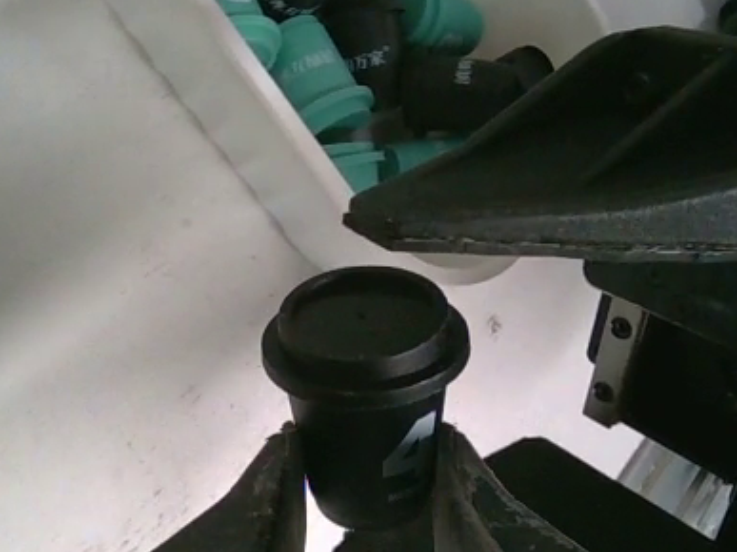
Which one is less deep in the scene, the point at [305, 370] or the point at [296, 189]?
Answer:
the point at [305, 370]
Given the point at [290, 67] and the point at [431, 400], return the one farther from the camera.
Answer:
the point at [290, 67]
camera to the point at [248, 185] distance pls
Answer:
about 290 millimetres
